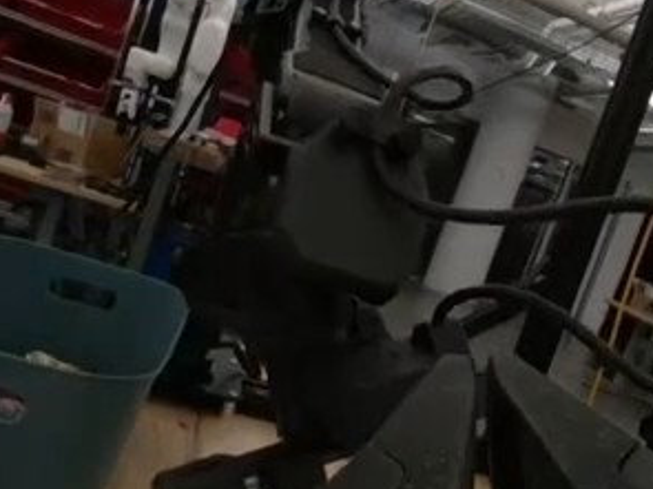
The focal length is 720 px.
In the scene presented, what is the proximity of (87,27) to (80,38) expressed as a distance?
6.7 centimetres

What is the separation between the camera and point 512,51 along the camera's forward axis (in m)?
4.939

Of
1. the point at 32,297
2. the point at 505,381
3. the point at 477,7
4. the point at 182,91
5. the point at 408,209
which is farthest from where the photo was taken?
the point at 477,7

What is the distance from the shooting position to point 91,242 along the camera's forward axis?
258.7 centimetres

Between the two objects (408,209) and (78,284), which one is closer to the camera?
(408,209)

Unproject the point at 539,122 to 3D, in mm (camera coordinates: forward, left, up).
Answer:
(4877, -1487, 850)

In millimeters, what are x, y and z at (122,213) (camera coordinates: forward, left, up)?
(2518, 669, 102)

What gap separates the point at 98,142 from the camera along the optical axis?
2.781 meters

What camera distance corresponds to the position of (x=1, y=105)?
9.668ft

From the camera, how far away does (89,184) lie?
267.0 cm

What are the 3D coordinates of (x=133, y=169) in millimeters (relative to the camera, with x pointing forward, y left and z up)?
(2712, 681, 269)

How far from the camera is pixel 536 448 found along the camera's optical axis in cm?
7.4

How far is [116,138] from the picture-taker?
2.803 m

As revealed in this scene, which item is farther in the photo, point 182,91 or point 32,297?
point 182,91

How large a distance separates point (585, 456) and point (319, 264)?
0.692 ft

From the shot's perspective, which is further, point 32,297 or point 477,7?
point 477,7

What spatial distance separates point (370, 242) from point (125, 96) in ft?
8.085

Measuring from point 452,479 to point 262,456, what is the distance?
28.0cm

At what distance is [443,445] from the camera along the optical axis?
0.239 ft

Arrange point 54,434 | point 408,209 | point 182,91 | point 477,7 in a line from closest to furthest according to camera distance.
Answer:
point 408,209 < point 54,434 < point 182,91 < point 477,7

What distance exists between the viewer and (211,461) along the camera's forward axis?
332 mm

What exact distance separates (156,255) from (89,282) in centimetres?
175.1

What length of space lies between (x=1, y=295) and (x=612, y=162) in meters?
0.584
